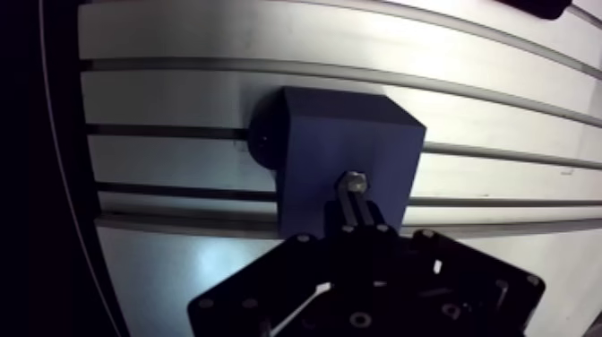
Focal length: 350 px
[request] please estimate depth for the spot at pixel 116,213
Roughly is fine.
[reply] Depth: 27 centimeters.
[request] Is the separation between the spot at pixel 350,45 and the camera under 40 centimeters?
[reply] Yes.
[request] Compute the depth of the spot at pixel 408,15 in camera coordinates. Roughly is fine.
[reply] 22 centimeters.
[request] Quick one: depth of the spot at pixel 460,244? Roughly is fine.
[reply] It's 12 centimeters away.
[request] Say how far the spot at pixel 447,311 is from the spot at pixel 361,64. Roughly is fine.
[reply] 18 centimeters or so.
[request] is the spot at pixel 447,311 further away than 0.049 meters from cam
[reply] Yes.
